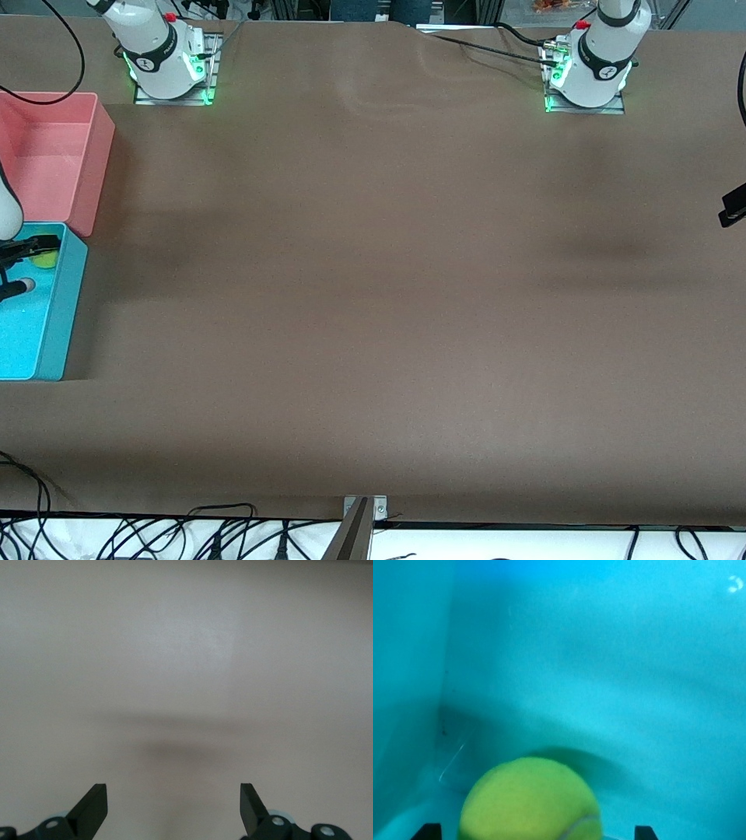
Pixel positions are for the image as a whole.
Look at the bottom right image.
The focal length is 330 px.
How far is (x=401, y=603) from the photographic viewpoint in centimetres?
11.3

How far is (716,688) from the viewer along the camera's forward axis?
143mm

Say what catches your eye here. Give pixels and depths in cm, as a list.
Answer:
- fuzzy yellow-green ball (530, 835): 12.9 cm

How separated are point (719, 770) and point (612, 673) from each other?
75 millimetres

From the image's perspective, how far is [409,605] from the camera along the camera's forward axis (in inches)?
4.61

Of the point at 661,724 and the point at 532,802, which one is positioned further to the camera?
the point at 661,724

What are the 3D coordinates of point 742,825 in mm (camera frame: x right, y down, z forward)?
(101, 69, 175)

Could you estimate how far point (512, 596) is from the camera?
0.14 meters

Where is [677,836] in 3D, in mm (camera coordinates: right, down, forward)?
(69, 79, 186)

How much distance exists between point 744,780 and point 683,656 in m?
0.08

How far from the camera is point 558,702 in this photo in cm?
15.7

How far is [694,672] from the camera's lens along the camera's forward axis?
14.1 cm

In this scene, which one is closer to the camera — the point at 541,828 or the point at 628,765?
the point at 541,828

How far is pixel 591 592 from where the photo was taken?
0.434 feet

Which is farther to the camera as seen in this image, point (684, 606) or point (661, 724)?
point (661, 724)

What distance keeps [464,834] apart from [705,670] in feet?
0.41

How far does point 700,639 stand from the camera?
0.14 m

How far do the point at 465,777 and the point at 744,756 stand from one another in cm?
14.8
